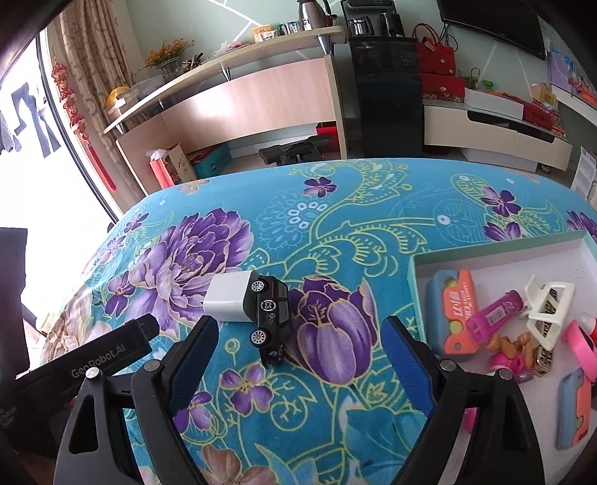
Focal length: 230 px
Between the surface at x=218, y=357 and the surface at x=363, y=369, the lens is nearest to the surface at x=363, y=369.
Measured from the camera, the closer of the surface at x=447, y=279 and the surface at x=416, y=154 is the surface at x=447, y=279.
Measured from the camera, the closer of the surface at x=268, y=298 and the surface at x=256, y=90 is the surface at x=268, y=298.
